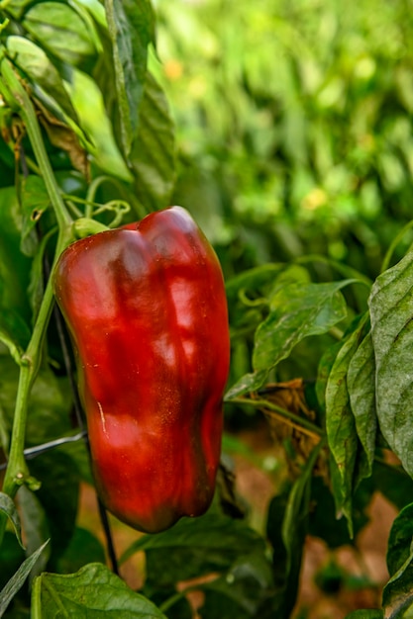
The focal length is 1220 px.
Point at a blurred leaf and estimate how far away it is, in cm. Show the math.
Position in the image: (344, 426)
Edges: (352, 535), (360, 321)
Apparent size = √((360 - 352)² + (535 - 321)²) = 214 px
Real size ≈ 9.4 cm
Depth = focal length × real size / apparent size = 1220 × 9.4 / 214 = 53.6 cm
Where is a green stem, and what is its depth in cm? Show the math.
Position in the image: (280, 412)
Edges: (229, 399), (323, 431)
Apparent size = √((323 - 229)² + (431 - 399)²) = 99 px
Real size ≈ 5.0 cm
Depth = focal length × real size / apparent size = 1220 × 5.0 / 99 = 61.6 cm
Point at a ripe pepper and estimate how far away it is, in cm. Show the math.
Position in the image: (149, 364)
Edges: (140, 221), (160, 530)
Apparent size = √((160 - 140)² + (530 - 221)²) = 310 px
Real size ≈ 13.4 cm
Depth = focal length × real size / apparent size = 1220 × 13.4 / 310 = 52.7 cm
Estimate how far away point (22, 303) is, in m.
0.618
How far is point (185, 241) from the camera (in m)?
0.525
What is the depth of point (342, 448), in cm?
53.3
